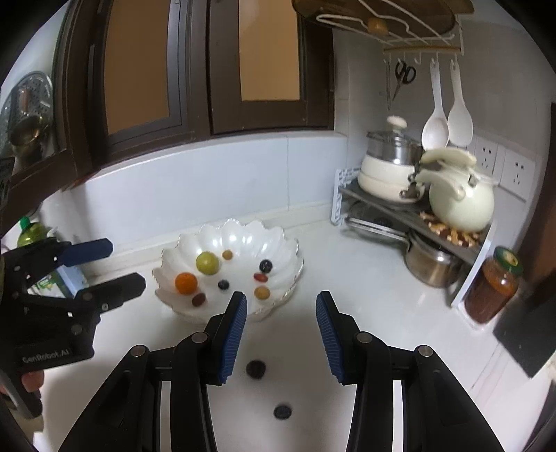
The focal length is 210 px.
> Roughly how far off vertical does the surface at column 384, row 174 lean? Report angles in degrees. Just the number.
13
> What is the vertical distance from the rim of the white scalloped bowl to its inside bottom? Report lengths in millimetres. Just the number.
58
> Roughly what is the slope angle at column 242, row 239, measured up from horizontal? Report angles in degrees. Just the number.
48
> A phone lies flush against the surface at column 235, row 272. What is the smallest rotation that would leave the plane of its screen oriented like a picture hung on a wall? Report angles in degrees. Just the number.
88
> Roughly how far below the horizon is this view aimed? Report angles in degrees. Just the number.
30
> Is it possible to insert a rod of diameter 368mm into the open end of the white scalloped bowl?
No.
